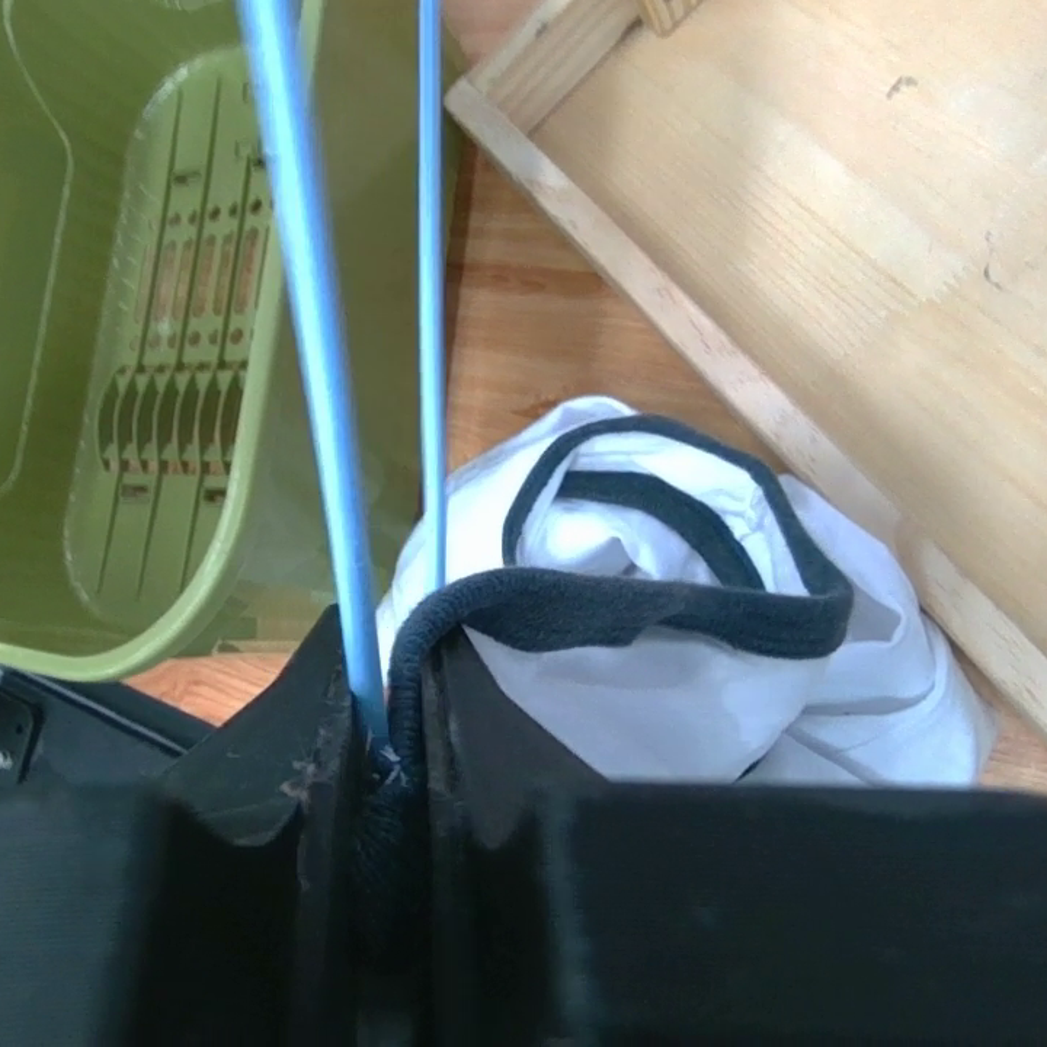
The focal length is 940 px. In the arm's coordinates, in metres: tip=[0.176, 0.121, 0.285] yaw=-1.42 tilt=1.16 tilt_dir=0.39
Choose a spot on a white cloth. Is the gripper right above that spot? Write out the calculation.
White cloth: at (860, 724)
Going straight down, the gripper lands at: (728, 685)
Gap right in the picture ≈ 0.051 m
Gap up in the picture ≈ -0.016 m
Picture right, in the arm's axes = (cos(yaw), sin(yaw)) = (cos(-1.42), sin(-1.42)) = (0.150, -0.989)
Picture up, in the arm's axes = (-sin(yaw), cos(yaw)) = (0.989, 0.150)
Move = gap right × picture right + gap up × picture up = 0.051 × (0.150, -0.989) + (-0.016) × (0.989, 0.150) = (-0.008, -0.053) m
Target = tip + move = (0.176, 0.121) + (-0.008, -0.053) = (0.168, 0.068) m
Length of the move = √((-0.008)² + (-0.053)²) = 0.054 m
Lined up (within 0.02 m)? 0.054 ≥ 0.02, so no
